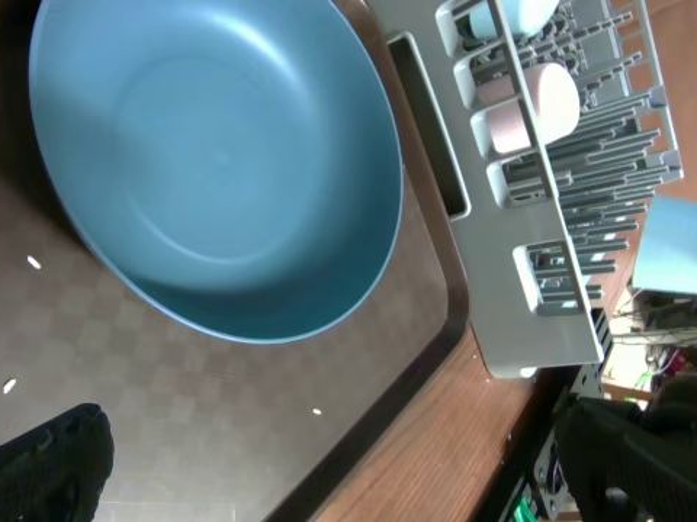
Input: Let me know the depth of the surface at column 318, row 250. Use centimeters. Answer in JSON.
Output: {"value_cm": 29}
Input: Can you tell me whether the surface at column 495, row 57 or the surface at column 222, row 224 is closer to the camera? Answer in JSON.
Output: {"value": "surface at column 222, row 224"}
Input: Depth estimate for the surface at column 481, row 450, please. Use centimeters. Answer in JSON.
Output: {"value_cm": 42}
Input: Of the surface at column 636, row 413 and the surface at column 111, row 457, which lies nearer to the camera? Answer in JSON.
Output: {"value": "surface at column 111, row 457"}
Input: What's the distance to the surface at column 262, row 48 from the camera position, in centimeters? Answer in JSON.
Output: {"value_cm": 28}
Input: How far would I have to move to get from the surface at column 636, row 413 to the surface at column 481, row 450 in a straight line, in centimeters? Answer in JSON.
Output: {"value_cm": 15}
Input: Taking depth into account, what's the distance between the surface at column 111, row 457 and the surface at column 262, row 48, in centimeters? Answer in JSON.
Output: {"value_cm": 25}
